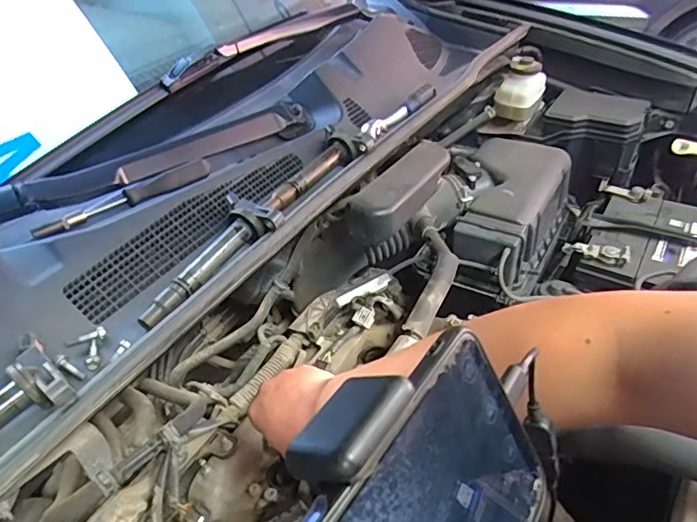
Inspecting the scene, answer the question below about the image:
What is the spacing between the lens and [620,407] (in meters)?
0.313

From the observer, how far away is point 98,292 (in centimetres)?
47.6

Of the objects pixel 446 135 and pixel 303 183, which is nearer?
pixel 303 183

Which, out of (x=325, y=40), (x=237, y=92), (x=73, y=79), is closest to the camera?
(x=237, y=92)

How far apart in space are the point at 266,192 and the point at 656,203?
80.0cm

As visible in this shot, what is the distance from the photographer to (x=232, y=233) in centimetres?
52.0

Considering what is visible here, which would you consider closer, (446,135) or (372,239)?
(372,239)

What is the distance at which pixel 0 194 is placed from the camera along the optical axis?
0.486m

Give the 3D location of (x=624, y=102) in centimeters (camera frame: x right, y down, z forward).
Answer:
(58.8, -33.8, 110.7)

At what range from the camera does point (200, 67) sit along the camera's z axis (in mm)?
699

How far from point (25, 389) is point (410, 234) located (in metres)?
0.605

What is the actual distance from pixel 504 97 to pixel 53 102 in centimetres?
110.2

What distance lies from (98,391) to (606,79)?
1138mm

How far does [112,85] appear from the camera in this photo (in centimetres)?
140.4

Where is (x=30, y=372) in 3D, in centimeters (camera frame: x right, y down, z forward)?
(-23.7, 8.3, 38.9)

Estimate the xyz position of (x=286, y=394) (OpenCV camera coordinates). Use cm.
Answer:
(-5.7, 12.3, 48.1)

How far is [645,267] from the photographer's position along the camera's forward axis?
83.7 cm

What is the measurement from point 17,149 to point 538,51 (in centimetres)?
119.8

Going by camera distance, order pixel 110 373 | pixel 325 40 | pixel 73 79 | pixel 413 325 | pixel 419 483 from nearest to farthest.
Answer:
pixel 419 483 < pixel 110 373 < pixel 413 325 < pixel 325 40 < pixel 73 79

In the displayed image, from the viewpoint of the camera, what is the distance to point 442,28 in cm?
113.3

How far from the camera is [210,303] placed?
0.470 m

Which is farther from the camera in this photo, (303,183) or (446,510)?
(303,183)

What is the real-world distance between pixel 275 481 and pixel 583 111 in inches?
35.52
